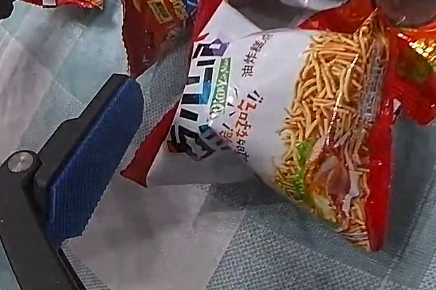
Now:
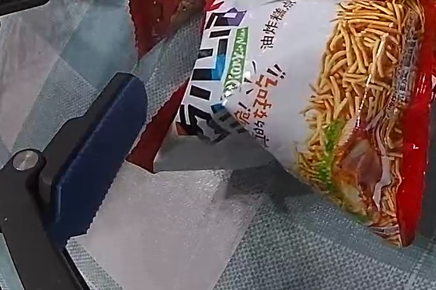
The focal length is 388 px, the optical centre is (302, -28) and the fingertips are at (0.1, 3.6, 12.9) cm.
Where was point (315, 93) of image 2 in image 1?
[289, 116]
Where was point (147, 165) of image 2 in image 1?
[141, 180]
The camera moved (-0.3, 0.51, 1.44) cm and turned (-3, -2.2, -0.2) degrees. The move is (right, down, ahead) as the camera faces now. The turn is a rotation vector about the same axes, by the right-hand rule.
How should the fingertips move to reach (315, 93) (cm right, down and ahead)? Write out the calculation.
Same point in image 1: (289, 116)
Lens distortion: too large to triangulate
Depth by eye ≈ 9.4 cm
Right of the camera ≈ 0.3 cm
Down from the camera ≈ 3.1 cm
Offset = (right, down, depth) − fingertips = (0.3, 3.1, 9.4) − (0.1, 3.6, 12.9) = (0.2, -0.5, -3.5) cm
Is that point where the fingertips would close? maybe
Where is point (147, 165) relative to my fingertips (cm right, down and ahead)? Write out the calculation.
Same point in image 1: (141, 180)
Lens distortion: too large to triangulate
Depth by eye ≈ 11.0 cm
Right of the camera ≈ -5.1 cm
Down from the camera ≈ 6.4 cm
Offset = (right, down, depth) − fingertips = (-5.1, 6.4, 11.0) − (0.1, 3.6, 12.9) = (-5.2, 2.8, -1.9) cm
Is that point where the fingertips would close? no
